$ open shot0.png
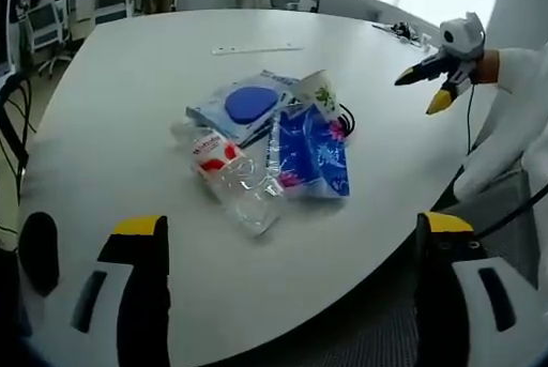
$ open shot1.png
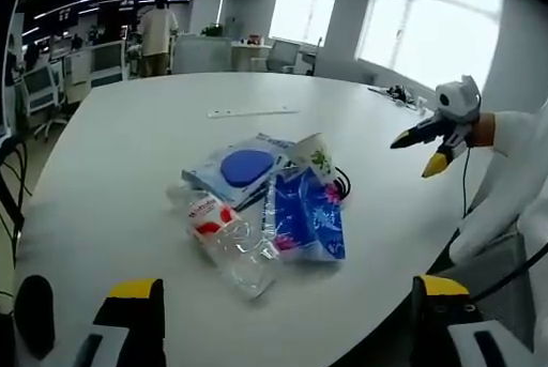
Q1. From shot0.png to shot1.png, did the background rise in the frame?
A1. no

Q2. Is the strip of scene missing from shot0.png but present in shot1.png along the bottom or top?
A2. top

